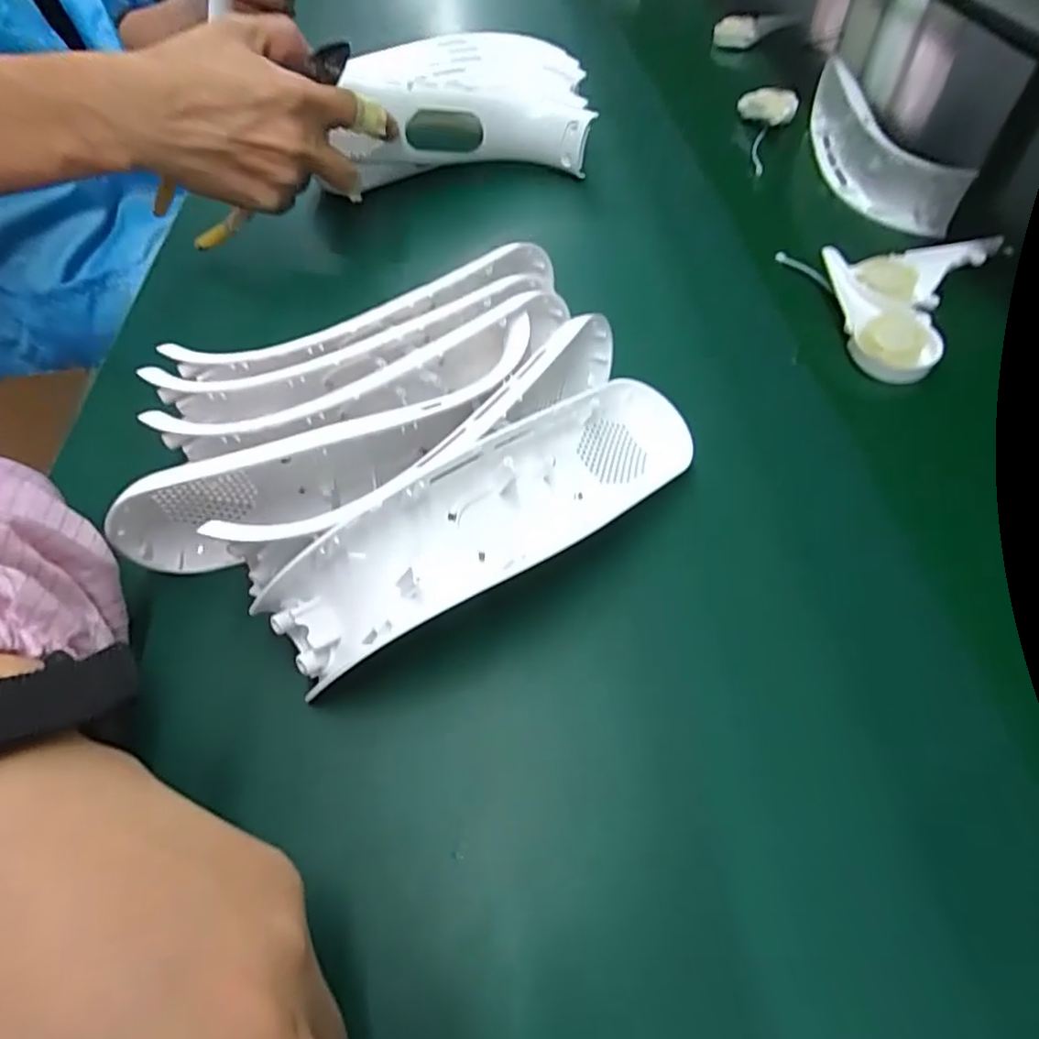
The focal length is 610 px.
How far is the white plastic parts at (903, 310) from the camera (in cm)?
36.8
